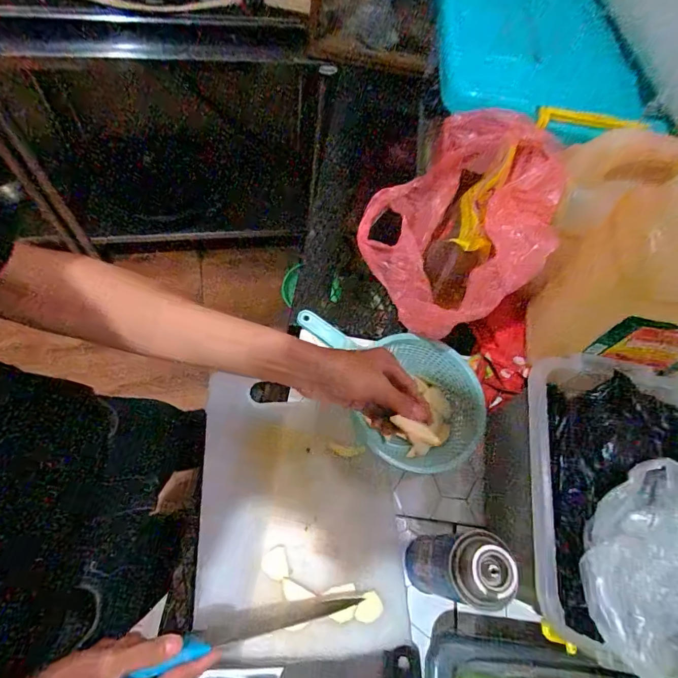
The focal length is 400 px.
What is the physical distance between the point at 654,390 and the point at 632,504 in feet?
0.510

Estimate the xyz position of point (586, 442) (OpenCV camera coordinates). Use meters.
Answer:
(0.261, 0.109, 0.423)

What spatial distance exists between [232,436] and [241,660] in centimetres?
25.2

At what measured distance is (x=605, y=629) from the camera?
30.9 cm

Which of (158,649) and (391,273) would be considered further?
(391,273)

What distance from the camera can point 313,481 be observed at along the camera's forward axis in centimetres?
54.6

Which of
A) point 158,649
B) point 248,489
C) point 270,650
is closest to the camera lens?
point 158,649

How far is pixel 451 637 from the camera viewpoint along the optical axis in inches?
16.03

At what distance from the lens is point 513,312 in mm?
572

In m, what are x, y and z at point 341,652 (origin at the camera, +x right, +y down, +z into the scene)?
(0.003, 0.355, 0.455)

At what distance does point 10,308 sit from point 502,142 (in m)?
0.516

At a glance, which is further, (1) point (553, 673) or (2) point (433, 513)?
(2) point (433, 513)

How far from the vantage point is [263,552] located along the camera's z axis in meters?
0.495

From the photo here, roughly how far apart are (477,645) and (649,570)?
0.182 meters

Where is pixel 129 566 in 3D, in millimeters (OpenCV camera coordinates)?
(-235, 254, 449)

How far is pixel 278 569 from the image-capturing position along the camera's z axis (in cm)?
48.7

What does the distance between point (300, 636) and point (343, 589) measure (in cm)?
6.9

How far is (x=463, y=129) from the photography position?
49.6 cm

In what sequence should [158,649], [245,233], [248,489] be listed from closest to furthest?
1. [158,649]
2. [248,489]
3. [245,233]

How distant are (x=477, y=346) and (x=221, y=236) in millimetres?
492

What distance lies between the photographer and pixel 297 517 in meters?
0.523

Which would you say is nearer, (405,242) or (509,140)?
(509,140)

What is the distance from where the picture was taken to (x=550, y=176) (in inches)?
17.88
